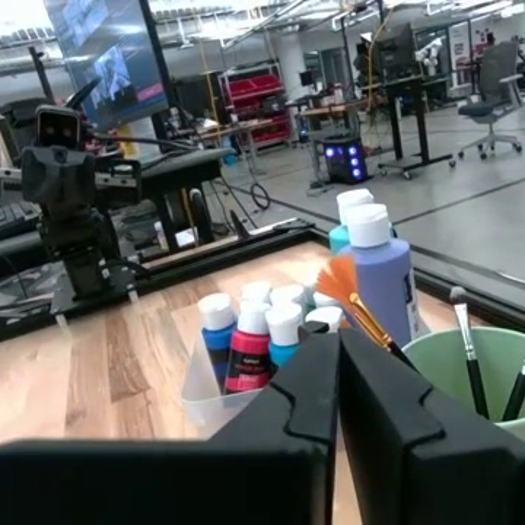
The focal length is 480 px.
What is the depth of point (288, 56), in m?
5.489
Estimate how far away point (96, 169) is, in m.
0.563
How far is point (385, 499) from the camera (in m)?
0.070
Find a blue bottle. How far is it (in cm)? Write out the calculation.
Position in the image: (378, 253)
Edges: (357, 285), (410, 264)
Span in pixels = √((410 − 357)² + (285 − 264)²) = 57 px
Actual span ≈ 3.7 cm
Distance = focal length × actual span ÷ span in pixels = 480 × 3.7 ÷ 57 = 31.2 cm
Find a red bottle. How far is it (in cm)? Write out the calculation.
Position in the image: (250, 358)
Edges: (247, 302), (247, 390)
Span in pixels = 390 − 302 = 88 px
Actual span ≈ 6.6 cm
Distance = focal length × actual span ÷ span in pixels = 480 × 6.6 ÷ 88 = 36.0 cm
